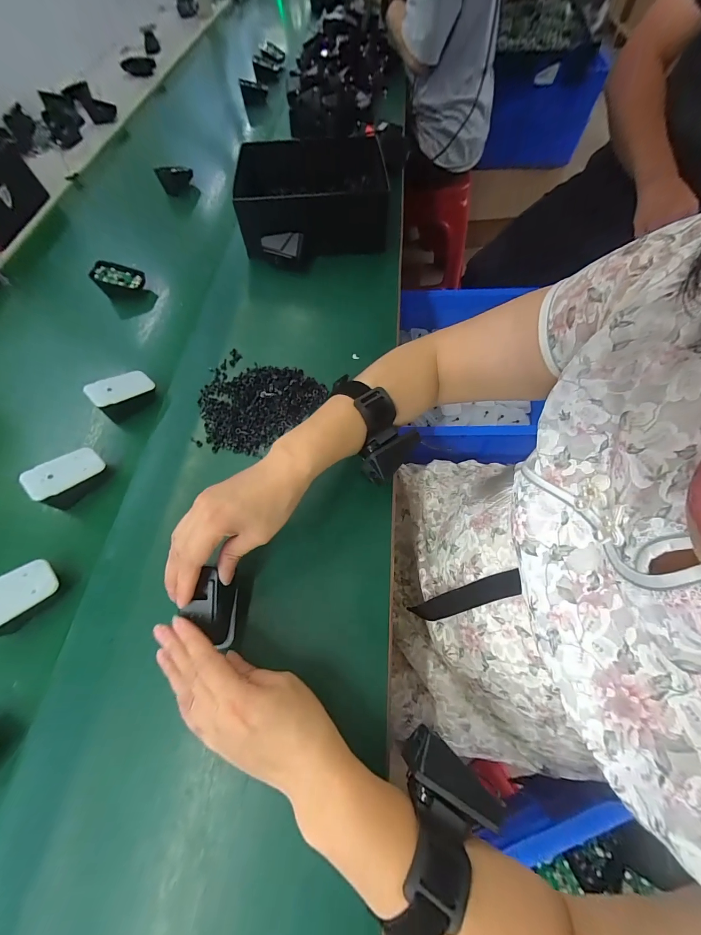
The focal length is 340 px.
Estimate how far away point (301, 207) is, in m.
0.515
